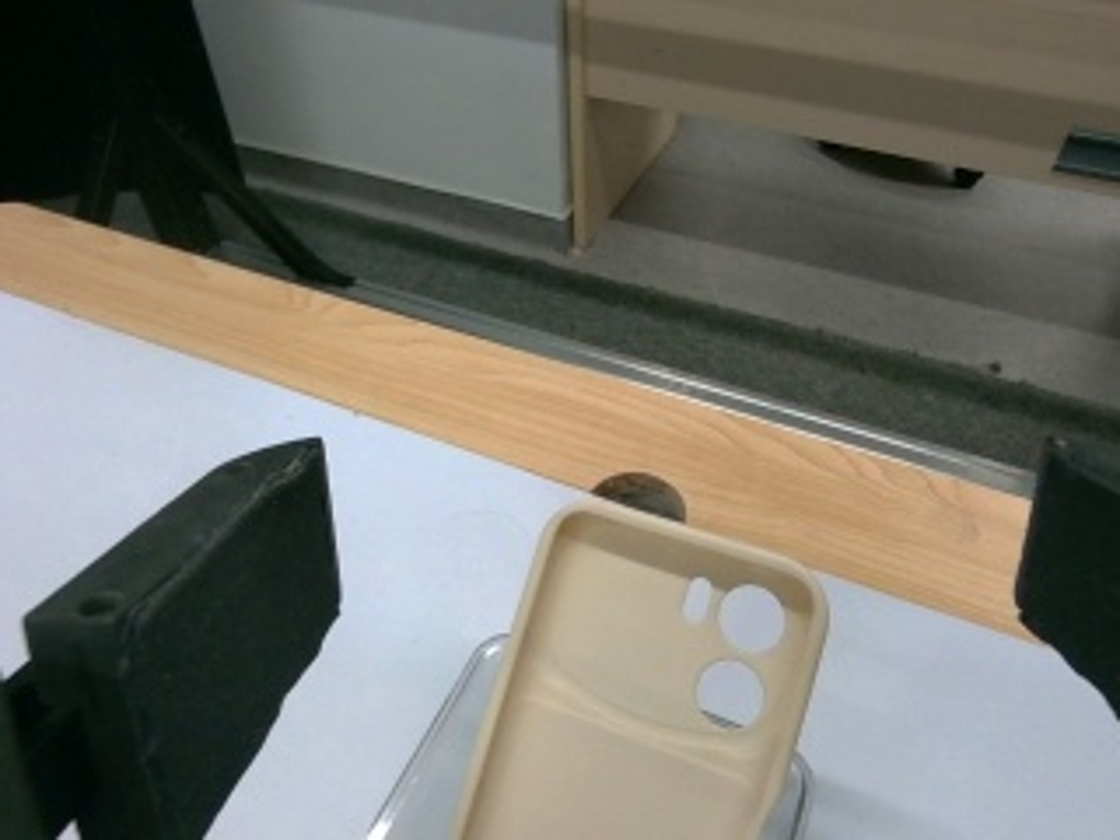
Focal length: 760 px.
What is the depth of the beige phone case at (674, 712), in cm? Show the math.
Actual size ≈ 8.0 cm
Edges: (506, 662), (791, 747)
Size in the image = √((791 - 506)² + (747 - 662)²) = 297 px
Distance from the camera = focal length × actual size / size in the image = 760 × 8.0 / 297 = 20.5 cm
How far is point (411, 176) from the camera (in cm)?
162.4
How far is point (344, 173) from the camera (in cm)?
168.6
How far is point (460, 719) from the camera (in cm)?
22.9
